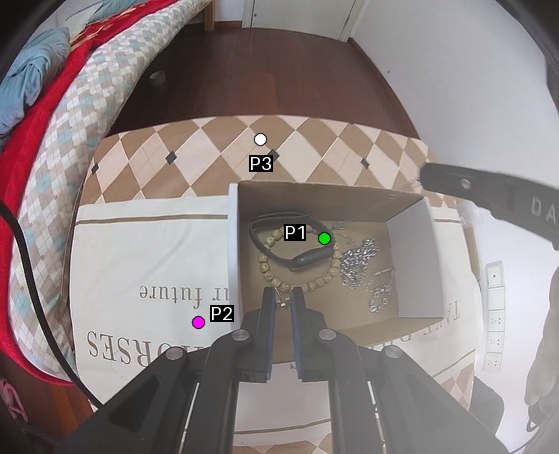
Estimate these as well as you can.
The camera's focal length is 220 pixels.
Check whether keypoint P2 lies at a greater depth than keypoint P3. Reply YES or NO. NO
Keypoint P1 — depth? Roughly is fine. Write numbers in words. twenty centimetres
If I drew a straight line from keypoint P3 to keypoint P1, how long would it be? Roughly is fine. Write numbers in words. fourteen centimetres
